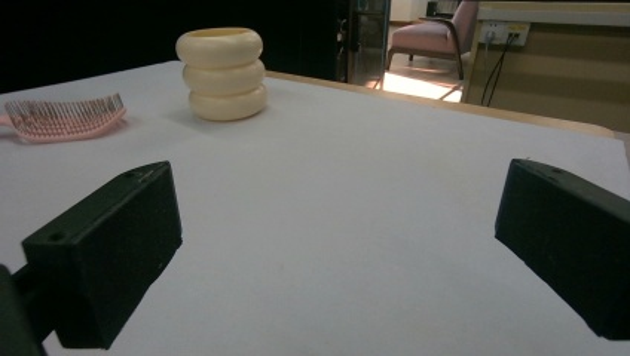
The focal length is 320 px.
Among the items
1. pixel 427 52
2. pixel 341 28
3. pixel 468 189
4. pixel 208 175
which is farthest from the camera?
pixel 427 52

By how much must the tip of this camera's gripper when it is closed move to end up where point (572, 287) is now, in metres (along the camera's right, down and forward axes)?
(0.049, 0.016, -0.041)

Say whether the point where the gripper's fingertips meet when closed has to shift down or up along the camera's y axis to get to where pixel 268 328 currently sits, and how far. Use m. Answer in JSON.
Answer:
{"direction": "down", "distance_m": 0.068}

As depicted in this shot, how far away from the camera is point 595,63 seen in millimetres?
1144

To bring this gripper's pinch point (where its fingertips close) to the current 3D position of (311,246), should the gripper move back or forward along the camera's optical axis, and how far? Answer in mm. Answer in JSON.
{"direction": "forward", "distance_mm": 100}

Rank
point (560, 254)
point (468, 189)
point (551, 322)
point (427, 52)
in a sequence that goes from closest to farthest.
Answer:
point (560, 254)
point (551, 322)
point (468, 189)
point (427, 52)

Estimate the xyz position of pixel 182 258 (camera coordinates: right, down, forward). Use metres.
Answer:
(-0.085, 0.051, 0.206)

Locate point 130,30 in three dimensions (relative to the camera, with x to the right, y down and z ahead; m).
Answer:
(-0.653, -0.529, 1.136)

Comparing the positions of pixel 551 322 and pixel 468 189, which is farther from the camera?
pixel 468 189

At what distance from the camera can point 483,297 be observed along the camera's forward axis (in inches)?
6.84

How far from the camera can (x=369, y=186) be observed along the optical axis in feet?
0.89

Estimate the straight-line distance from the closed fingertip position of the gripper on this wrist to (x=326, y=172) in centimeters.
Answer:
18.2

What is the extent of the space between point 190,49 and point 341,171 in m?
0.23

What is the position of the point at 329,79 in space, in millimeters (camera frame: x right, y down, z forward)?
(81, -533, 1720)

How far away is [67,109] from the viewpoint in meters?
0.40

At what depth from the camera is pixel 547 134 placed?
1.151 ft

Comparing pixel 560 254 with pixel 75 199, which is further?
pixel 75 199

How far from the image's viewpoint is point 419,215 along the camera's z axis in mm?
234

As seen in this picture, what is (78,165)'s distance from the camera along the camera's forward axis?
12.66 inches

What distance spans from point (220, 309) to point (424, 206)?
158 mm

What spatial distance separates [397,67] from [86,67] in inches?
126.09

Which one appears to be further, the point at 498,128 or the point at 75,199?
the point at 498,128

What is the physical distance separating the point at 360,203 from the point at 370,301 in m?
0.09

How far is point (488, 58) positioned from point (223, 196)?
146.4 cm

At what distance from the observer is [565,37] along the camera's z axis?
3.864 ft

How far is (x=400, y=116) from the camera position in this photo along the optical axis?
1.353ft

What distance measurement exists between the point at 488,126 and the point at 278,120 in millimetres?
250
